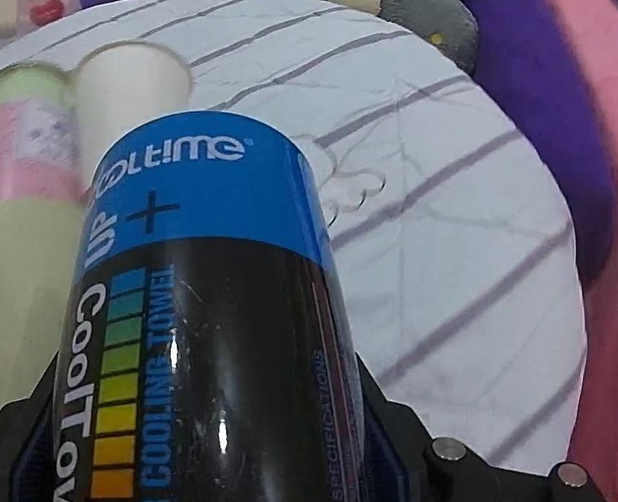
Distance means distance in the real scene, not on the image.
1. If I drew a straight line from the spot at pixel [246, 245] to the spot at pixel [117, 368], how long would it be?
Around 32mm, point to point.
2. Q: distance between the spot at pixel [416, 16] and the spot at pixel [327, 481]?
Around 751mm.
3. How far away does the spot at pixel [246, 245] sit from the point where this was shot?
Depth: 86mm.
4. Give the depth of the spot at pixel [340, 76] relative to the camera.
The depth is 297mm.
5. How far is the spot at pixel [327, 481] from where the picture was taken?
I'd say 71mm.
